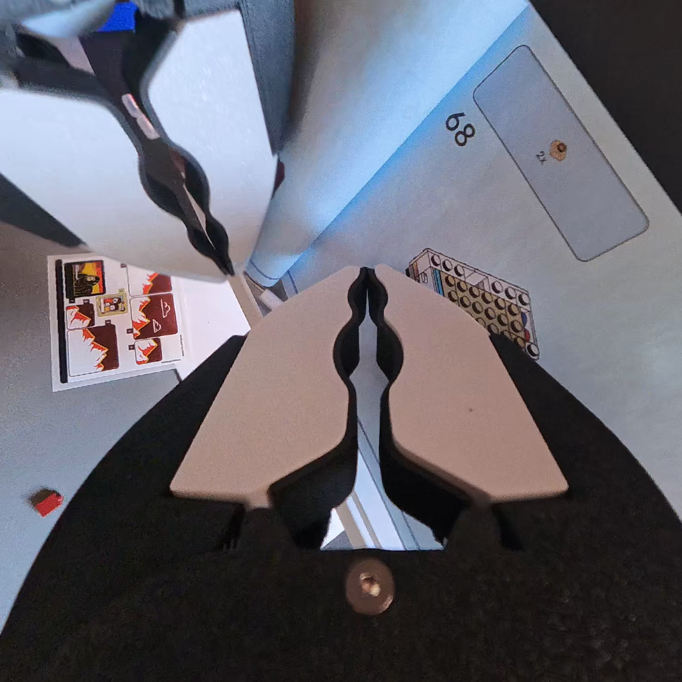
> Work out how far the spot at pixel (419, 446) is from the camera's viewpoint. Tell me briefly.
The camera is separated from the spot at pixel (419, 446) by 72 mm.
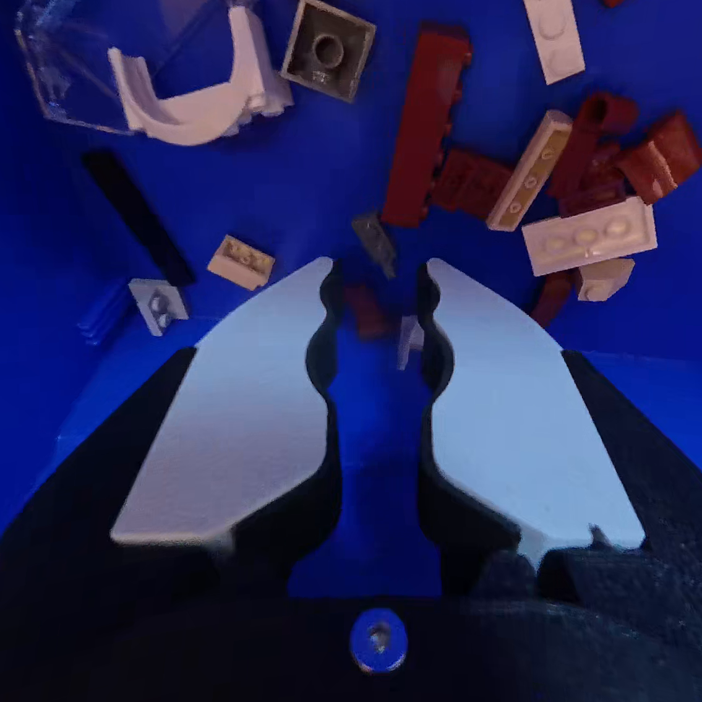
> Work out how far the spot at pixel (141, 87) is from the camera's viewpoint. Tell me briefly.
The camera is separated from the spot at pixel (141, 87) by 105 mm.
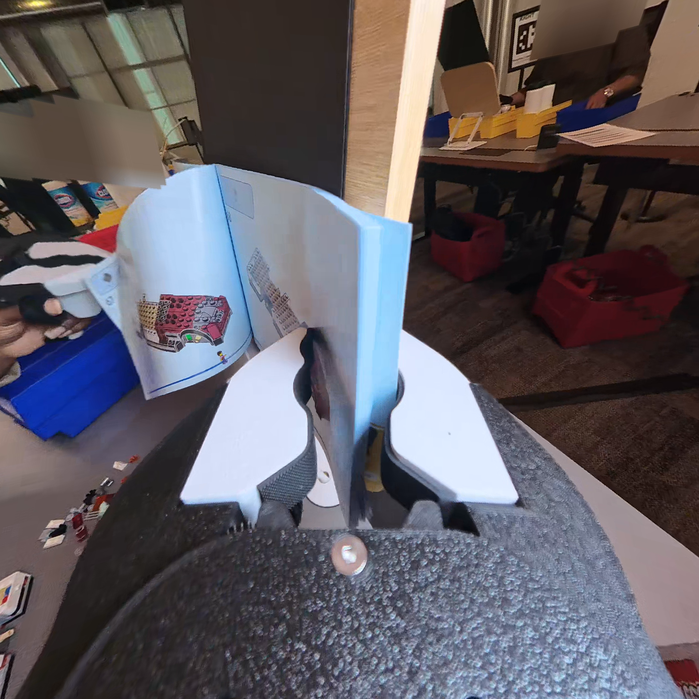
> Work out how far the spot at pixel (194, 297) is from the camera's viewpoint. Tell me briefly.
The camera is separated from the spot at pixel (194, 297) by 228 mm.
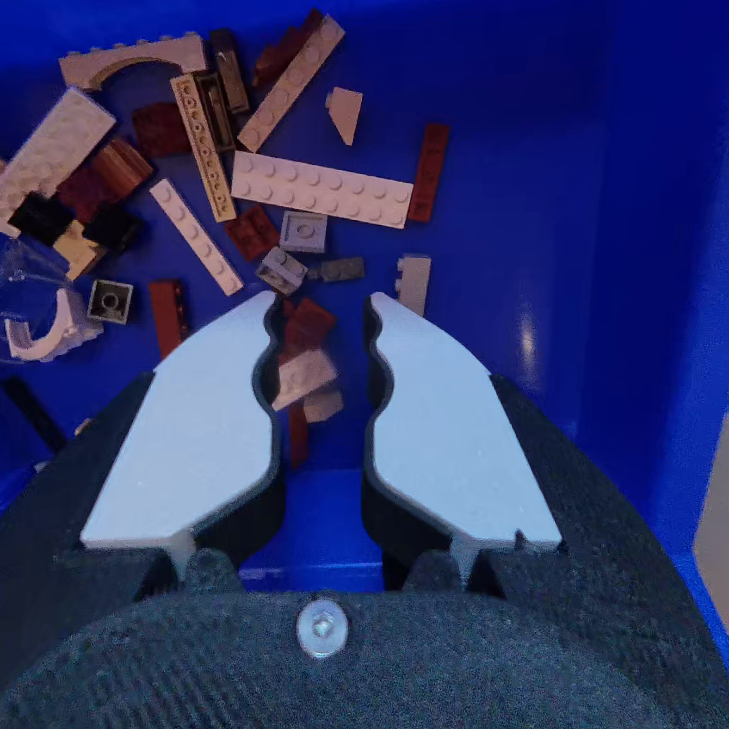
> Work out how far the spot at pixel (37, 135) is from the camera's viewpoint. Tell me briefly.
The camera is separated from the spot at pixel (37, 135) by 133 mm.
